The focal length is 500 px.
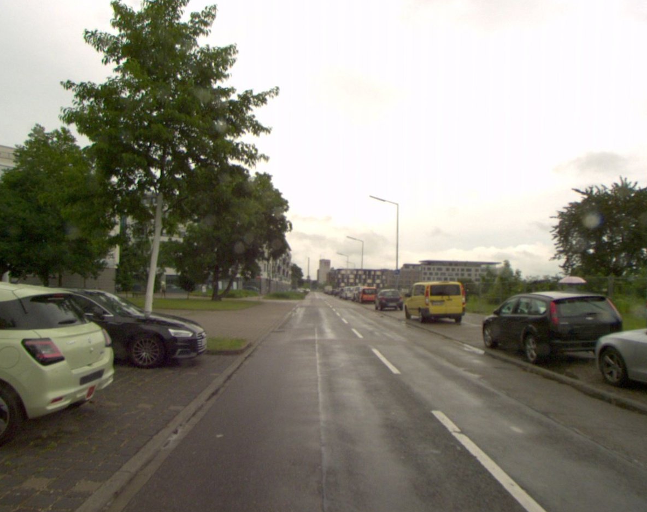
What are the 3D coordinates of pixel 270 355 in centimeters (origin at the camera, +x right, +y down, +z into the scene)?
(-134, 246, 1204)

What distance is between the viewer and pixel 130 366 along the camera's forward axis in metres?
8.72

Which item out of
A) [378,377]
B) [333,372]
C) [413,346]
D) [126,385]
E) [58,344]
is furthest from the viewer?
[413,346]

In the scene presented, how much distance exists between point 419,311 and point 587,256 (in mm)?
29947

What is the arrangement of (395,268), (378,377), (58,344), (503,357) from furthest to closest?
1. (395,268)
2. (503,357)
3. (378,377)
4. (58,344)

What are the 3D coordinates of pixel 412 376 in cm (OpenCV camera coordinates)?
(164, 225, 913)

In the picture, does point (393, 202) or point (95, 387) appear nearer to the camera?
point (95, 387)

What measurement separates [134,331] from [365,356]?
5256 mm

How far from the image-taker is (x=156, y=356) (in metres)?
8.72

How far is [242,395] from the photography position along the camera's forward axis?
7544 mm

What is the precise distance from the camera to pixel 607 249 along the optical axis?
44575 millimetres

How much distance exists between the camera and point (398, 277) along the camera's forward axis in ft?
132

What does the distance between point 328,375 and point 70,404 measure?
5.11 meters

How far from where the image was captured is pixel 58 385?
452 cm

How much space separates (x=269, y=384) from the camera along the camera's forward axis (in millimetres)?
8427

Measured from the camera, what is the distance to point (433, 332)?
18.7 meters

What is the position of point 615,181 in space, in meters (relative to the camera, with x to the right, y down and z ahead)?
(26.44, -6.62, 46.44)

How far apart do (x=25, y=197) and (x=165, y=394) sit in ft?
134

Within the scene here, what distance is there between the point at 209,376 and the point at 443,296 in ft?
49.2

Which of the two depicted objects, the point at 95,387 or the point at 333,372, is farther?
the point at 333,372

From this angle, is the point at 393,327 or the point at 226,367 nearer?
the point at 226,367

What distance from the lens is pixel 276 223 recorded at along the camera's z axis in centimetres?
4451

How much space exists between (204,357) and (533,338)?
23.7 ft
